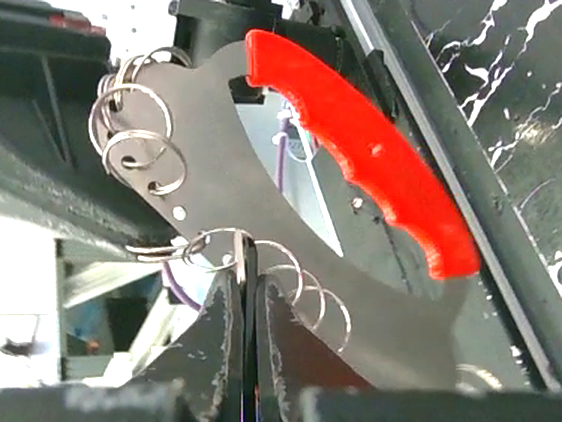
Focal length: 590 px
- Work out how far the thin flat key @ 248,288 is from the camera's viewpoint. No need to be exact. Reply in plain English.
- The thin flat key @ 248,288 is at a depth of 13 cm.
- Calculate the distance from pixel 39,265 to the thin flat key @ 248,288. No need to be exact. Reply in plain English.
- Pixel 39,265 and the thin flat key @ 248,288 are 236 cm apart.
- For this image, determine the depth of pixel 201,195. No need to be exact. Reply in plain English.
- The range from the camera to pixel 201,195 is 17 cm.
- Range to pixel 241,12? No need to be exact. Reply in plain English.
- The distance from the camera to pixel 241,12 comes out to 44 cm.
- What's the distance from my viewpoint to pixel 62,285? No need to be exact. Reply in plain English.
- Pixel 62,285 appears at a camera distance of 230 cm.
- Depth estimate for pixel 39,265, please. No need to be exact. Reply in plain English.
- Pixel 39,265 has a depth from the camera of 228 cm.
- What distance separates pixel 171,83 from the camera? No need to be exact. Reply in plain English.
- Pixel 171,83 has a depth from the camera of 16 cm.
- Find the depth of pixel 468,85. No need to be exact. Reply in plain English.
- From the viewpoint of this photo, pixel 468,85 is 39 cm away.
